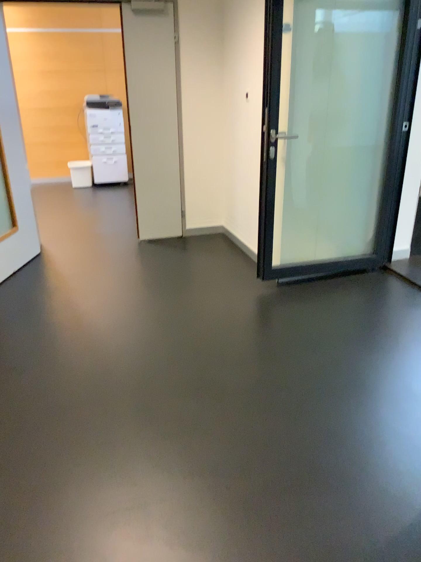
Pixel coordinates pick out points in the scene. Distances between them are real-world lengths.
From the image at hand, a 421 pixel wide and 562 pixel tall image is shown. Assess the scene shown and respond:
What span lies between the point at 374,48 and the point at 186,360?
7.52ft

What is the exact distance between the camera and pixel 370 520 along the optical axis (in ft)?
5.22

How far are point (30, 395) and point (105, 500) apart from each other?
0.82 metres

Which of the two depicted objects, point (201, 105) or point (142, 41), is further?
point (201, 105)

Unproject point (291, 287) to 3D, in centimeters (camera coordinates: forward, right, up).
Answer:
(341, 60, -9)

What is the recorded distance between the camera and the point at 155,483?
5.81 feet

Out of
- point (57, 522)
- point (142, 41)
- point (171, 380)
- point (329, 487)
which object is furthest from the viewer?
point (142, 41)

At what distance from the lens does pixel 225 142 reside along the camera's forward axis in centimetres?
438

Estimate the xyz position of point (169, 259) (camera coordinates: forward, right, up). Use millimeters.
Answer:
(4082, -357, 138)

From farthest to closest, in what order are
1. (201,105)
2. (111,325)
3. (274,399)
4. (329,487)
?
(201,105) → (111,325) → (274,399) → (329,487)

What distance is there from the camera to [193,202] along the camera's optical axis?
456 cm

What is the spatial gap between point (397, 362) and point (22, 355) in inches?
81.3

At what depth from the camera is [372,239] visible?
3471mm

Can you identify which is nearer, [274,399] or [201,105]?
[274,399]

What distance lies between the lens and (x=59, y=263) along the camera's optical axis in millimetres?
4023

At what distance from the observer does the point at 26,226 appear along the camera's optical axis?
3879 mm

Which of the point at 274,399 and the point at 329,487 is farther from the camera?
the point at 274,399

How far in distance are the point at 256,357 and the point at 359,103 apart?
1.85 m

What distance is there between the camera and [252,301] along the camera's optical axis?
3.23 metres

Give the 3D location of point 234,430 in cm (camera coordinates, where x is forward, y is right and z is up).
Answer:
(202, 11, -67)

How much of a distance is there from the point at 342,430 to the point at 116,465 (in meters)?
0.96

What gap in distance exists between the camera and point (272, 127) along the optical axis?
9.88 feet

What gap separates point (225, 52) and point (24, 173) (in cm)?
201
